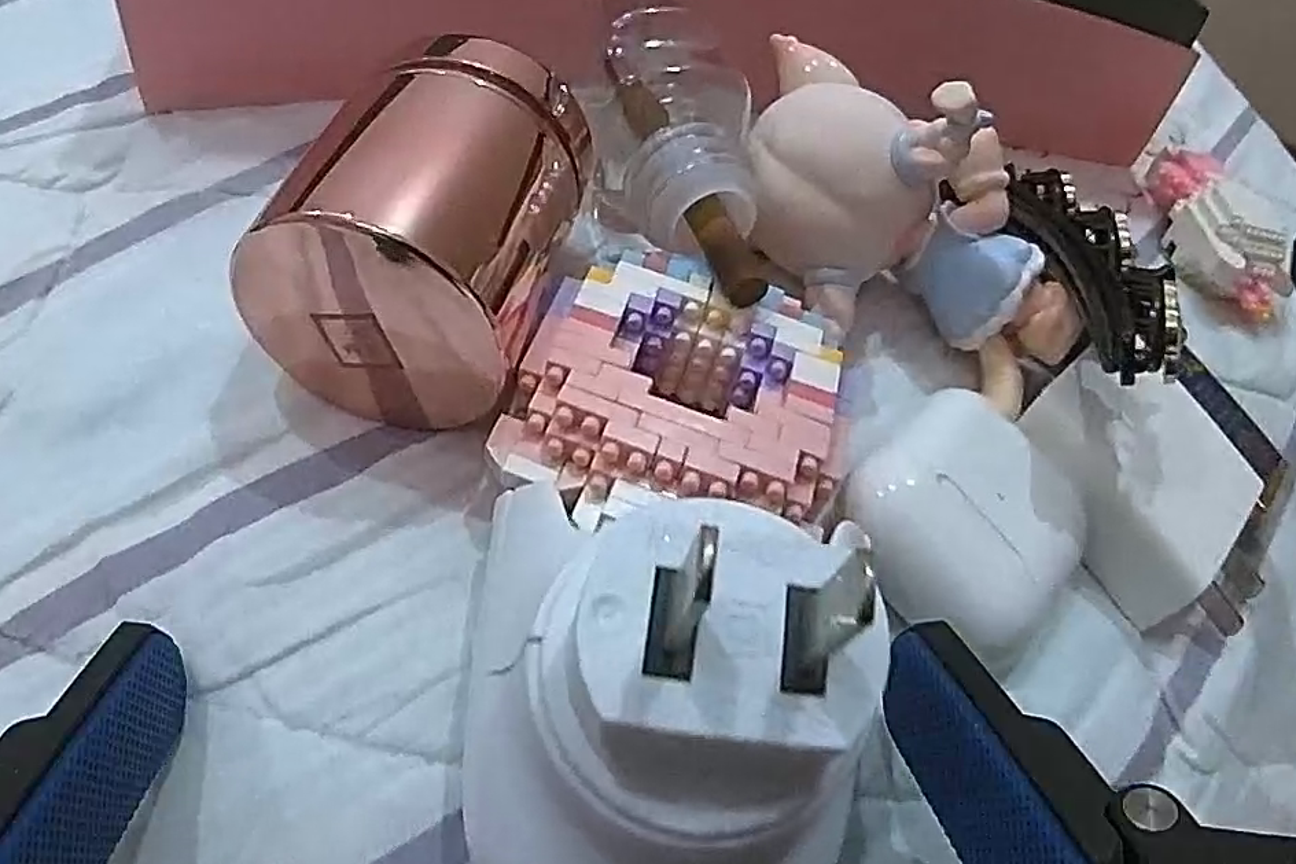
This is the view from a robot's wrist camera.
Prompt: Kindly provide the distance between the white plug adapter at [680, 675] and the rose-gold can at [390, 279]. Use mm.
Response: Around 67 mm.

Prompt: How much jaw opening does the rose-gold can require, in mm?
Response: Around 41 mm.

Prompt: quick check: the rose-gold can or the white plug adapter at [680, 675] closer to cam?
Response: The white plug adapter.

